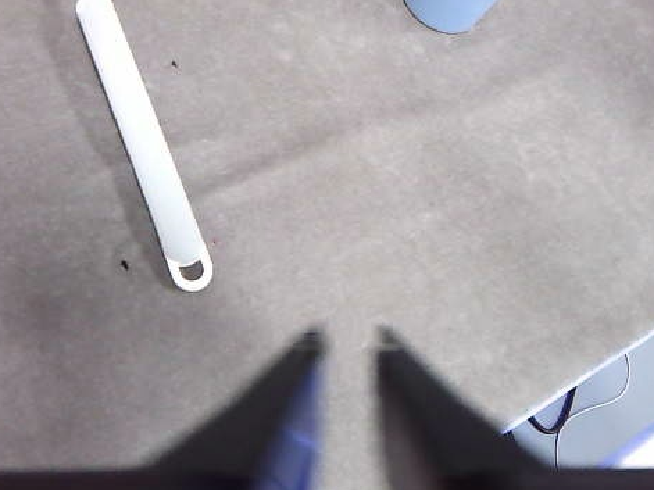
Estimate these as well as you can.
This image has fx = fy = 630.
How far is the surface at (x=300, y=142) from where the picture was taken? Roughly is fine. Answer in a sentence.
Answer:
From where the picture was taken, the surface at (x=300, y=142) is about 349 mm away.
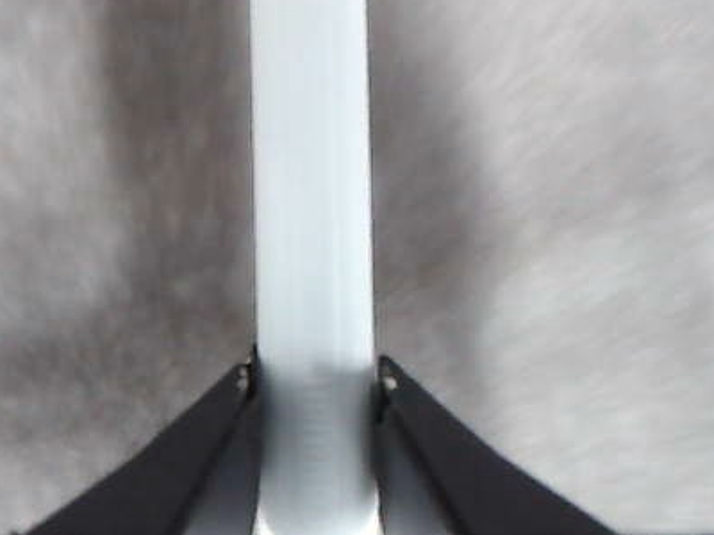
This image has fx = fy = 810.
How far is the surface at (x=670, y=498) from where the picture was taken? Roughly is fine. Answer in a sentence.
Answer:
From where the picture was taken, the surface at (x=670, y=498) is about 167 mm away.
